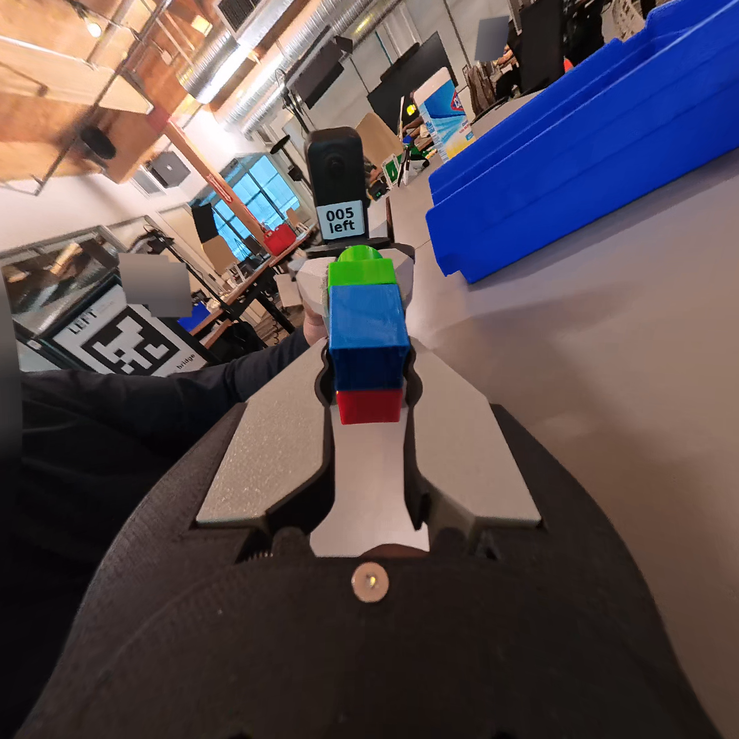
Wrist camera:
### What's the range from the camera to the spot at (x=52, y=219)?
3.554 m or so.

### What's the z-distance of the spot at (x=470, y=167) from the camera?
About 0.457 m.

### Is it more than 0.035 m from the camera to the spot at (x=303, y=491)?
Yes

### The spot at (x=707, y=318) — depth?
Roughly 0.177 m from the viewpoint.

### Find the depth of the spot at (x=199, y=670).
It's roughly 0.041 m from the lens.

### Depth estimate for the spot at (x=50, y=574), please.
I'd estimate 0.272 m.

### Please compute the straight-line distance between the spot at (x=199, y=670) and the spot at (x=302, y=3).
6.849 m

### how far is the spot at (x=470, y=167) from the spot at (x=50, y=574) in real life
Estimated: 0.668 m.

